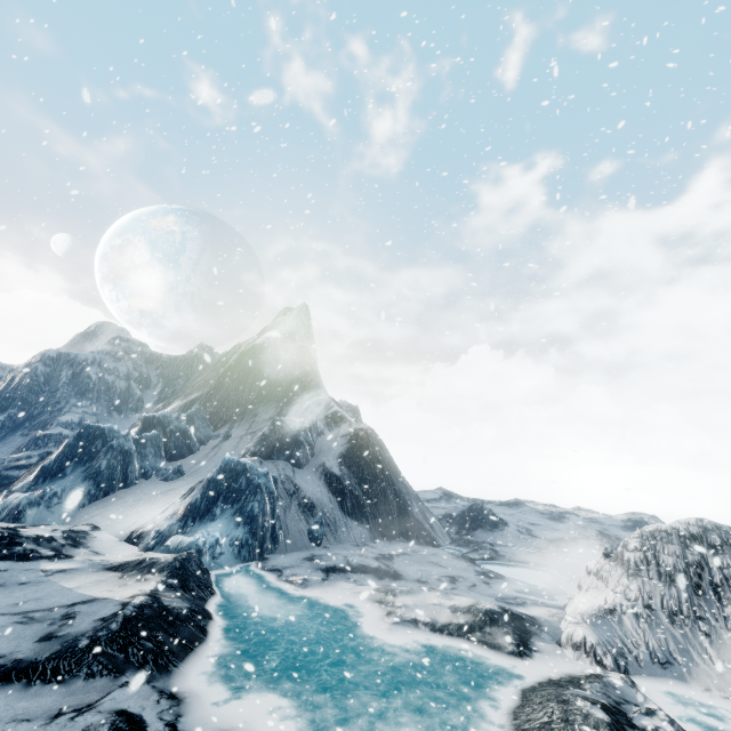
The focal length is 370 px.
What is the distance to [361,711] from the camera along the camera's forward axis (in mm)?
9695

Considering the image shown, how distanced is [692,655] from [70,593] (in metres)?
23.3

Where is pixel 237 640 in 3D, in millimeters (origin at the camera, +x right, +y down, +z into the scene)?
(-4515, 9653, 12844)

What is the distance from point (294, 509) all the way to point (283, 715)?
20.2 meters

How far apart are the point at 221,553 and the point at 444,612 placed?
1290cm

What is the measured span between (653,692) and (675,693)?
85cm

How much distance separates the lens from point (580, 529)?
4856cm

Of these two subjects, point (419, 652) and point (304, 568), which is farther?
point (304, 568)

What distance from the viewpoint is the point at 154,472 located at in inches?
1323

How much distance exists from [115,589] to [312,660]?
8427 mm

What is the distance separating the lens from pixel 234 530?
76.6 ft

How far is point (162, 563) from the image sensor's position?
1647 centimetres

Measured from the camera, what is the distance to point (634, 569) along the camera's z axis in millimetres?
16219

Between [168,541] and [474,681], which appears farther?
[168,541]

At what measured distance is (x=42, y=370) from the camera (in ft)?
215

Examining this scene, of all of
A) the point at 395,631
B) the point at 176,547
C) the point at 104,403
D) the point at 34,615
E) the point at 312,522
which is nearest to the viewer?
the point at 34,615

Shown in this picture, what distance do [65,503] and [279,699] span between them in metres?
25.6

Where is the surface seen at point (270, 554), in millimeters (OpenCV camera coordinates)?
(-6222, 12332, 23844)

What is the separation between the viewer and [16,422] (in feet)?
195

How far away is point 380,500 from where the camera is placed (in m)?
33.8

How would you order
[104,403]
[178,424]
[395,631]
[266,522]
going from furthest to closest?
[104,403], [178,424], [266,522], [395,631]

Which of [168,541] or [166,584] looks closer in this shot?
[166,584]

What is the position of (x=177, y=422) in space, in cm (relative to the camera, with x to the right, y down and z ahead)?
(-2064, 621, 4016)
